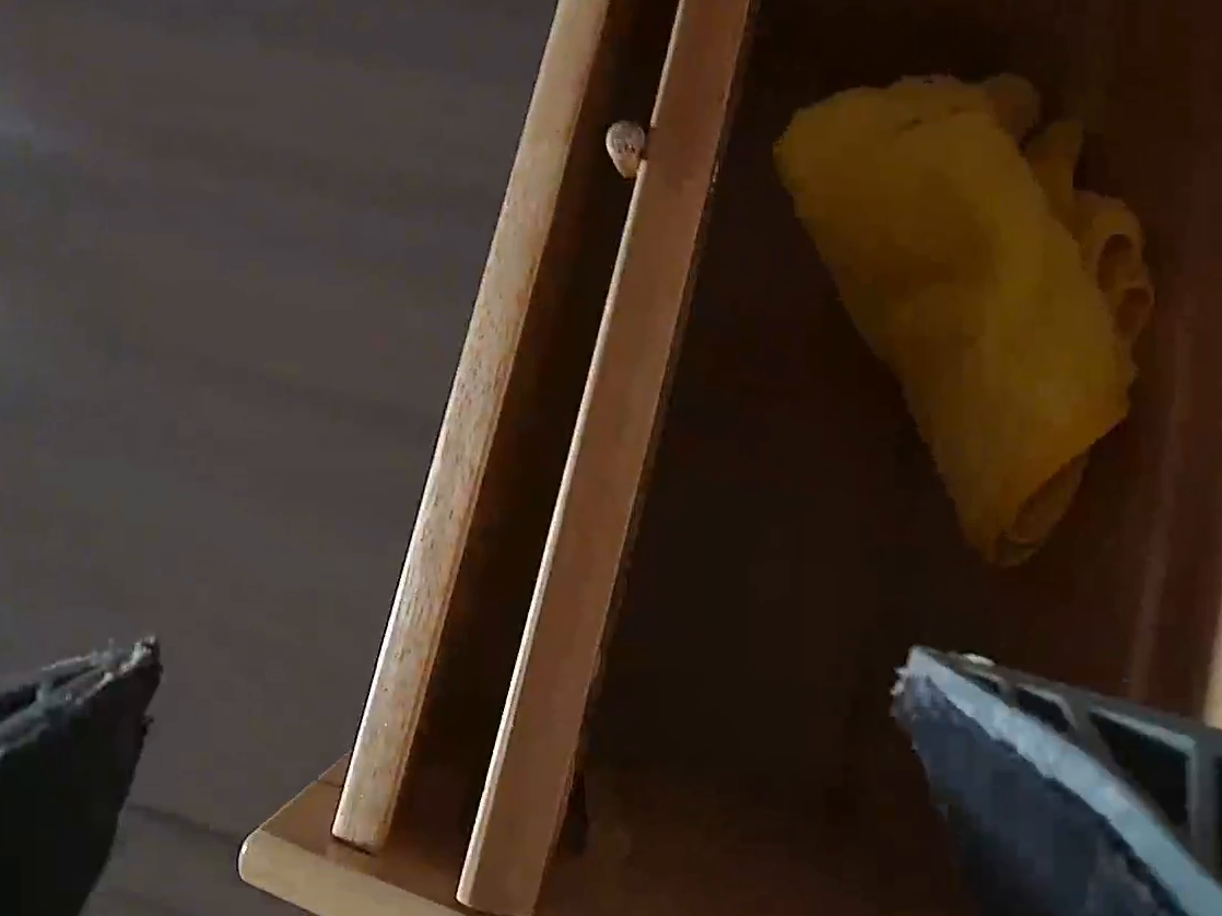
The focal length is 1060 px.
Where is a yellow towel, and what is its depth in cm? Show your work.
Location: (995, 283)
Endpoints: (897, 85), (1088, 450)
Size in the image = √((1088 - 897)² + (450 - 85)²) = 412 px
True size ≈ 14.2 cm
Depth = focal length · true size / size in the image = 1060 · 14.2 / 412 = 36.5 cm
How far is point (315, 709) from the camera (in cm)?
105.1
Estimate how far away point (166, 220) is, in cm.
115.4
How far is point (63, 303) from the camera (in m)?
1.15
